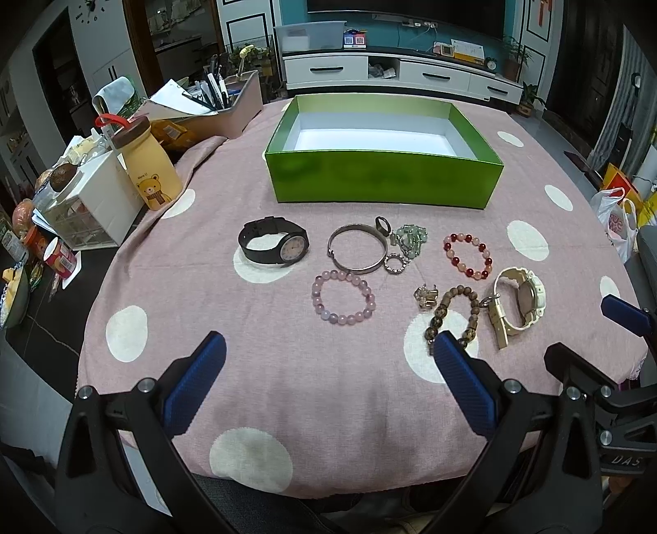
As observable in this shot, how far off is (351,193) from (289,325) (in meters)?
0.16

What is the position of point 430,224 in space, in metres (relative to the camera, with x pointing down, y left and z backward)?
(-0.042, -0.118, -0.273)

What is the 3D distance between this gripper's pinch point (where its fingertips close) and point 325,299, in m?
0.10

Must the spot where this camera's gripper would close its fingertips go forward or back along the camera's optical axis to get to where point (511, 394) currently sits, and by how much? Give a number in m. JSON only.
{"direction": "back", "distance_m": 0.073}

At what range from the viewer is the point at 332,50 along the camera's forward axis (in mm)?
1315

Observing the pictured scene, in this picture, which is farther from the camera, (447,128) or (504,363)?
(447,128)

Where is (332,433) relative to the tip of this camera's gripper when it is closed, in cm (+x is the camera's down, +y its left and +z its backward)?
(9.7, -0.3, -2.9)

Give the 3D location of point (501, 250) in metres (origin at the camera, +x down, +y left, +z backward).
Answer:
(-0.012, -0.205, -0.247)

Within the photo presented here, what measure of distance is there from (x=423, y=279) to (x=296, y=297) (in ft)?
0.41

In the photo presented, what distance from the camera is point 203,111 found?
361mm

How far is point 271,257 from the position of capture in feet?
0.78

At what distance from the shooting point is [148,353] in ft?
0.64

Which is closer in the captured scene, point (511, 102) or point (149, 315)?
point (149, 315)

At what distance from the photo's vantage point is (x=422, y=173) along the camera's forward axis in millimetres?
252

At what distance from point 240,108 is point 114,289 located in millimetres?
395

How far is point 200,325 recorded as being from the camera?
215 millimetres

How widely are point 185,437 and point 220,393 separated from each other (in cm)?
5.8

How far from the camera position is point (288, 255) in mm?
242

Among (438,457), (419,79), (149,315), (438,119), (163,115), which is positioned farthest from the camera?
(419,79)

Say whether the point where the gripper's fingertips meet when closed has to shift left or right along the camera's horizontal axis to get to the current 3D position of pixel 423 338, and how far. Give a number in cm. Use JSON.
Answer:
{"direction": "right", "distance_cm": 8.2}

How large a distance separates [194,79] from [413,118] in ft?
12.04

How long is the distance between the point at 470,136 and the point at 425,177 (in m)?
0.14

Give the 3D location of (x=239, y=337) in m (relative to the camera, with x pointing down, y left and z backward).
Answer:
(0.069, 0.080, -0.209)

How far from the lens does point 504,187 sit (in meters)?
0.31

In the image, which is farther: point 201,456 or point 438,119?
point 438,119

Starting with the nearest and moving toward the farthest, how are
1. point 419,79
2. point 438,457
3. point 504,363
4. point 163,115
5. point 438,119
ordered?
point 438,457
point 504,363
point 163,115
point 438,119
point 419,79

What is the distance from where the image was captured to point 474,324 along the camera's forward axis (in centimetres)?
19.5
